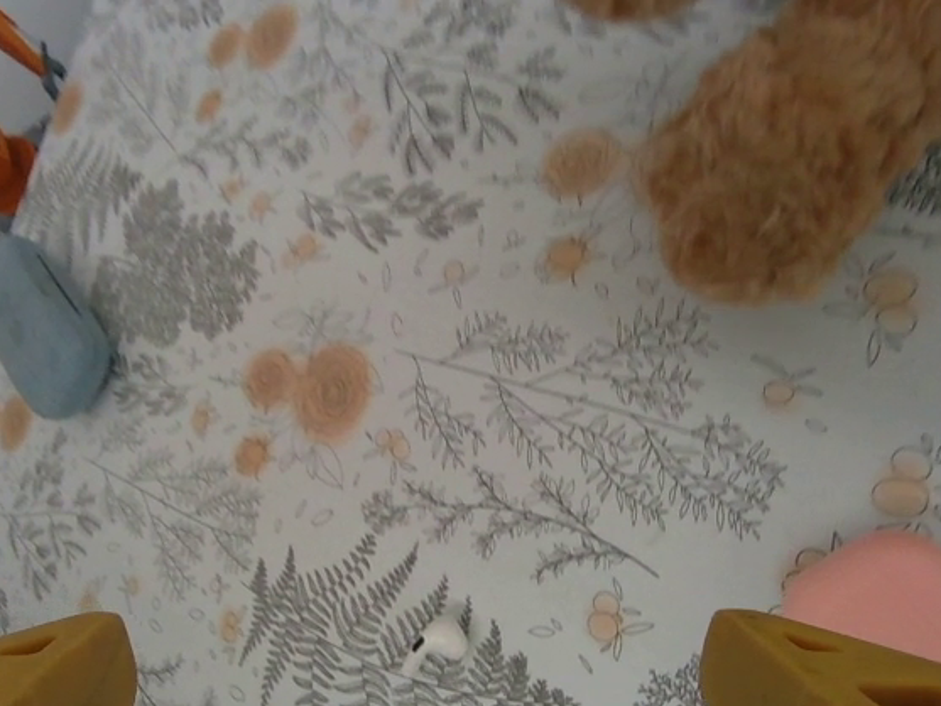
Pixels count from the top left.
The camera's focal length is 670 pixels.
Operator: in this photo, which way does the earbud have to slide to end up at the brown plush teddy bear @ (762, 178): right or left?
Robot: Right.
Operator: Would carrying the earbud to the brown plush teddy bear move it farther from the camera or closer to the camera?
Robot: Closer.
Operator: Should the gripper go up or down in the frame to retreat from the brown plush teddy bear?
Robot: Down.
